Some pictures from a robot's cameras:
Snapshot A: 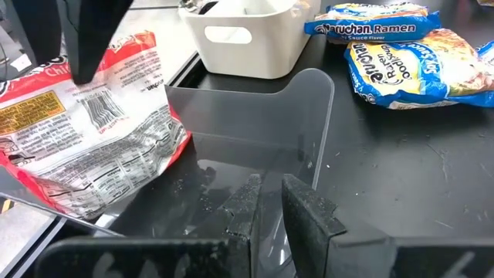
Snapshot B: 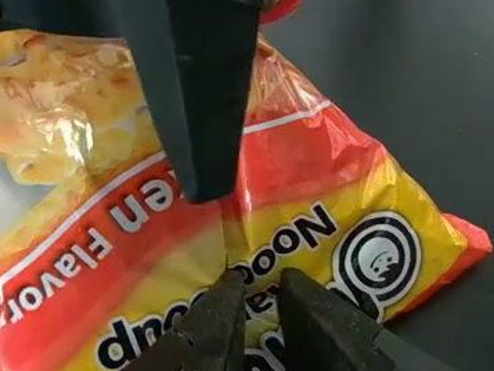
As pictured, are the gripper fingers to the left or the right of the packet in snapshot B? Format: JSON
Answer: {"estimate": "right"}
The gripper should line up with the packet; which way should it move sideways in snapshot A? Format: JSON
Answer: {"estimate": "right"}
